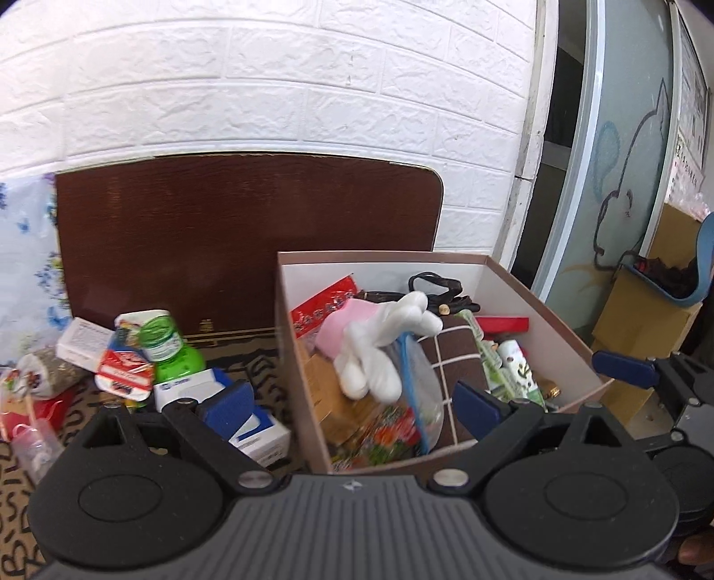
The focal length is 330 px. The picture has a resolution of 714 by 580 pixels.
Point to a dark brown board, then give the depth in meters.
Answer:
[222,232], 0.348 meters

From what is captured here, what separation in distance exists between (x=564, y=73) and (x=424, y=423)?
0.741m

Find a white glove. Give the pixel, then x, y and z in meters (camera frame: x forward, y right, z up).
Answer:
(379, 343), at (0.242, 0.020, -0.030)

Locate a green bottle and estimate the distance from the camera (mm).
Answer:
(164, 348), 285 mm

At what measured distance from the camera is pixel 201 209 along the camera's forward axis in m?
0.326

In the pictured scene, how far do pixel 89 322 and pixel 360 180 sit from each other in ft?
1.243

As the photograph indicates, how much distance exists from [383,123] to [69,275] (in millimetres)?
443

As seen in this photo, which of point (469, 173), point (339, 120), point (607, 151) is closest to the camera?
point (339, 120)

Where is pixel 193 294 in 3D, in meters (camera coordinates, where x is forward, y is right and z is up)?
(0.369, -0.192, 0.010)

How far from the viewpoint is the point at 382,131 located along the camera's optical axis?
0.402 metres

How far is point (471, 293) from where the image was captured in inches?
18.97

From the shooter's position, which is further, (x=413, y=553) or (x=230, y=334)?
(x=230, y=334)

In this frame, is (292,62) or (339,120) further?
(339,120)

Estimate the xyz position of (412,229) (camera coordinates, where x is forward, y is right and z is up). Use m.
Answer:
(0.441, 0.081, 0.099)

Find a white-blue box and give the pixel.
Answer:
[254,428]

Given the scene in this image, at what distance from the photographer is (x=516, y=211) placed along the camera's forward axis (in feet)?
1.811

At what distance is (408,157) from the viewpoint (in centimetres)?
43.7

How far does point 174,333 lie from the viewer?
29.4 centimetres

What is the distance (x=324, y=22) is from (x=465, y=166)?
0.308 m

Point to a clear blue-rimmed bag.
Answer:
(412, 379)

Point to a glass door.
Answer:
(625, 178)

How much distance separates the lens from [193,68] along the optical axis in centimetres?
26.9

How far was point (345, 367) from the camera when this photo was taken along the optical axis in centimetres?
26.4
